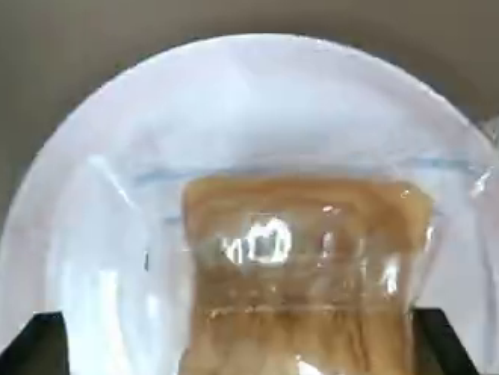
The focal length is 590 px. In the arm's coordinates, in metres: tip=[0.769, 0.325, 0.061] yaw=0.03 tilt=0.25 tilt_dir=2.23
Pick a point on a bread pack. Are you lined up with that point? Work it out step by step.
Bread pack: pixel (298, 310)
Where the gripper would land: (258, 296)
Gap right in the image ≈ 0.013 m
Gap up in the image ≈ -0.004 m
Image right, in the arm's axes = (cos(yaw), sin(yaw)) = (cos(0.03), sin(0.03)) = (1.000, 0.030)
Image up, in the arm's axes = (-sin(yaw), cos(yaw)) = (-0.030, 1.000)
Move = gap right × image right + gap up × image up = 0.013 × (1.000, 0.030) + (-0.004) × (-0.030, 1.000) = (0.013, -0.004) m
New position = tip + move = (0.769, 0.325) + (0.013, -0.004) = (0.782, 0.321) m
Length of the move = √(0.013² + (-0.004)²) = 0.014 m
Lined up (within 0.02 m)? 0.014 < 0.02, so yes
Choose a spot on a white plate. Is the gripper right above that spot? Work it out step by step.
White plate: pixel (79, 180)
Where the gripper would land: (258, 296)
Gap right in the image ≈ -0.072 m
Gap up in the image ≈ 0.033 m
Image right, in the arm's axes = (cos(yaw), sin(yaw)) = (cos(0.03), sin(0.03)) = (1.000, 0.030)
Image up, in the arm's axes = (-sin(yaw), cos(yaw)) = (-0.030, 1.000)
Move = gap right × image right + gap up × image up = -0.072 × (1.000, 0.030) + 0.033 × (-0.030, 1.000) = (-0.073, 0.031) m
New position = tip + move = (0.769, 0.325) + (-0.073, 0.031) = (0.696, 0.356) m
Length of the move = √((-0.073)² + 0.031²) = 0.079 m
Lined up (within 0.02 m)? 0.079 ≥ 0.02, so no
